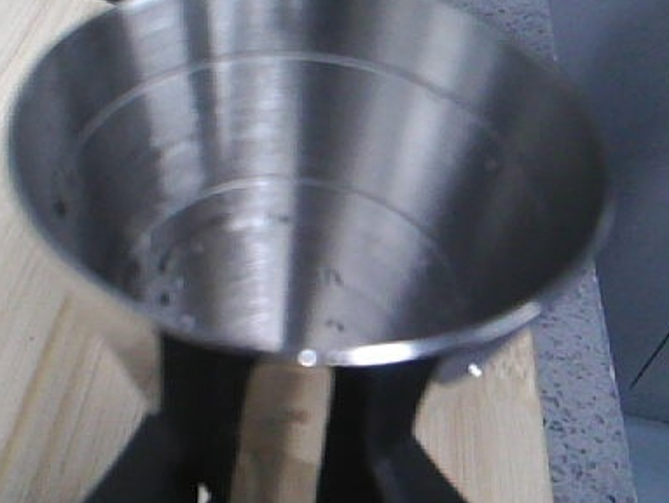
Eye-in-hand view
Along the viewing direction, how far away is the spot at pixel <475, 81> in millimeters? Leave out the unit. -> 108
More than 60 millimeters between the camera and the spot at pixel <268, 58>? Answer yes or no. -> yes
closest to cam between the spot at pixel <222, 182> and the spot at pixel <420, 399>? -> spot at pixel <420, 399>
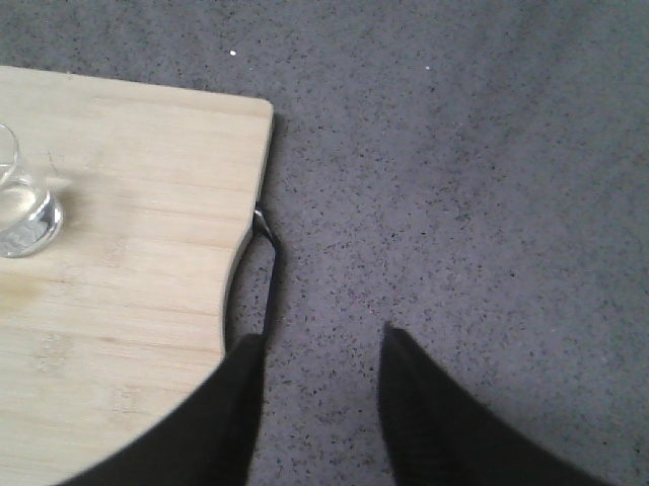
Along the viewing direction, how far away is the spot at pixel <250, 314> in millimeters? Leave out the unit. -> 286
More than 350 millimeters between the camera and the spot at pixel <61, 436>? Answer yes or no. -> no
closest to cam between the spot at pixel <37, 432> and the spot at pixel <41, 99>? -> spot at pixel <37, 432>
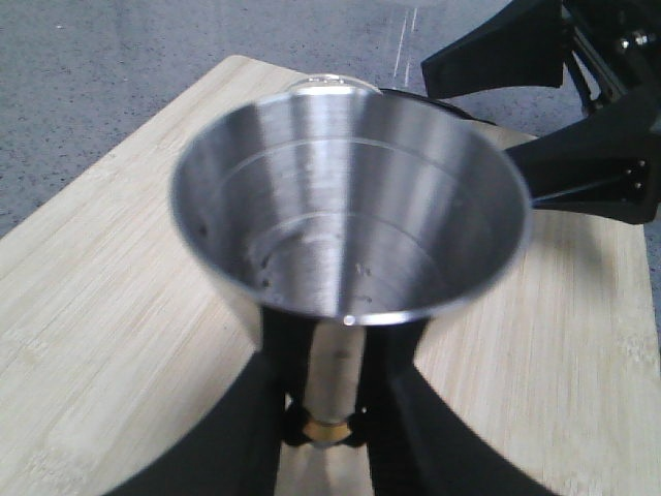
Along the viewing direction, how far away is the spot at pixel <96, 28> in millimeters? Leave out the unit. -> 402
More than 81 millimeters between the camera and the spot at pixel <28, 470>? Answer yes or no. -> yes
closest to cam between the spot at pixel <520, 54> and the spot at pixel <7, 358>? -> spot at pixel <7, 358>
